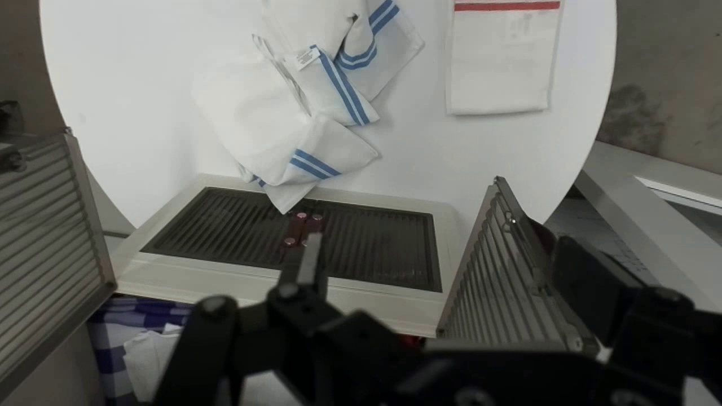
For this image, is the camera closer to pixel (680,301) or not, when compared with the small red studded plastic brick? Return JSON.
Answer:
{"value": null}
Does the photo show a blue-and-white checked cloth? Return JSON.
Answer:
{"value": true}
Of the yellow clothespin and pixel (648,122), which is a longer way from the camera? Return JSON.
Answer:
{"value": null}
